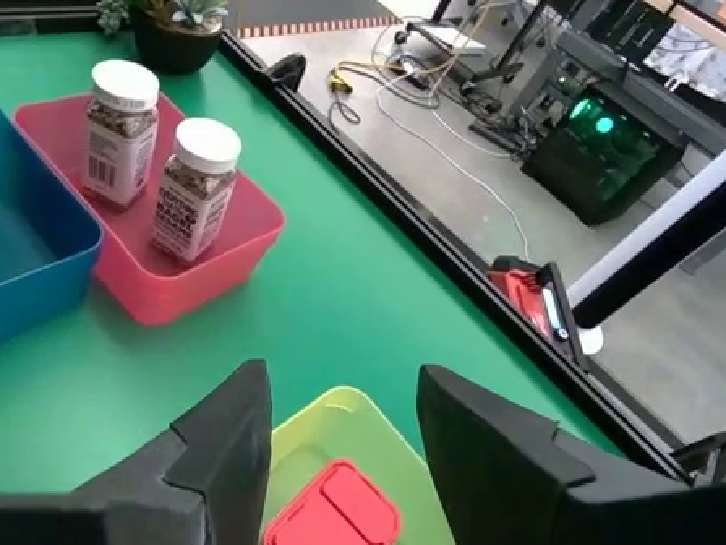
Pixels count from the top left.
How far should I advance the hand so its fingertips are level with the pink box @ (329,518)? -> Around 9.8 cm
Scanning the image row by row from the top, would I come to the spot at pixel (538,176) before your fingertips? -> Yes
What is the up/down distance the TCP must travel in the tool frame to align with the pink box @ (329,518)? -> Down 13.0 cm
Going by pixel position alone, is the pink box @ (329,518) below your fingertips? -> Yes
